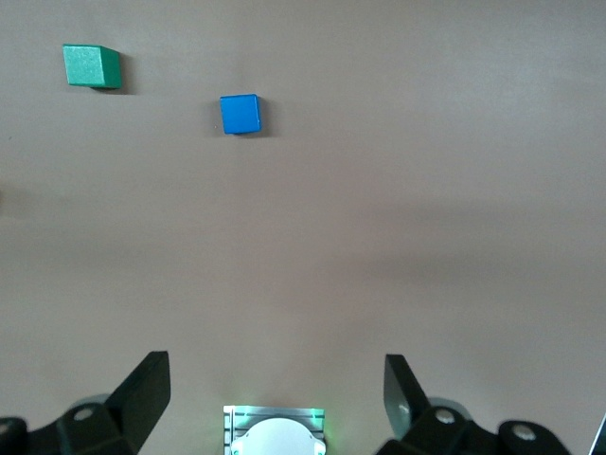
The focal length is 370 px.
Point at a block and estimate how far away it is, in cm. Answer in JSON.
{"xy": [91, 63], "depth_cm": 47.4}
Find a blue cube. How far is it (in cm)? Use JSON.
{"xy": [240, 109], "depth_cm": 49.7}
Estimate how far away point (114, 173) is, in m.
0.567
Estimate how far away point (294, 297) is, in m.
0.641
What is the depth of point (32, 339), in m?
0.650
